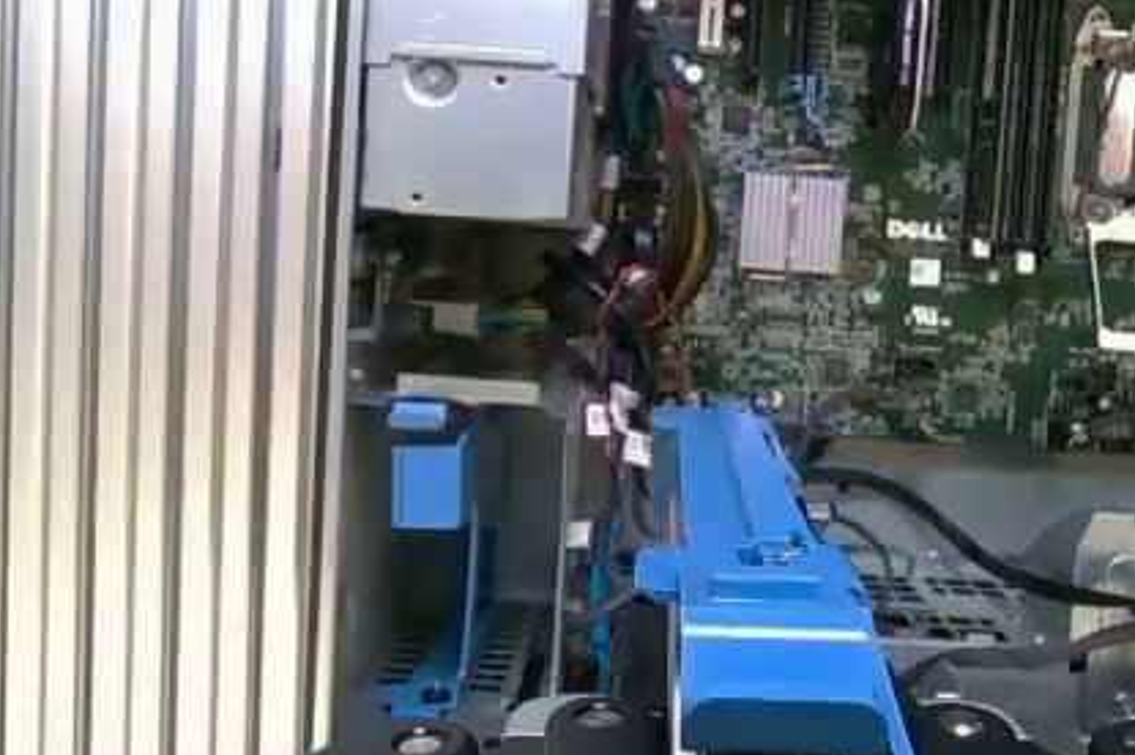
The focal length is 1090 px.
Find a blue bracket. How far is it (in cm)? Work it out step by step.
Location: (783, 674)
Endpoints: (680, 688), (879, 653)
Size in pixels = √((879 − 680)² + (688 − 653)²) = 202 px
True size ≈ 1.9 cm
Depth = focal length × true size / size in pixels = 1090 × 1.9 / 202 = 10.3 cm
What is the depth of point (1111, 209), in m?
0.48
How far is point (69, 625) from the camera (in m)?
0.51
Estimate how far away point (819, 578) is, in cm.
11.8
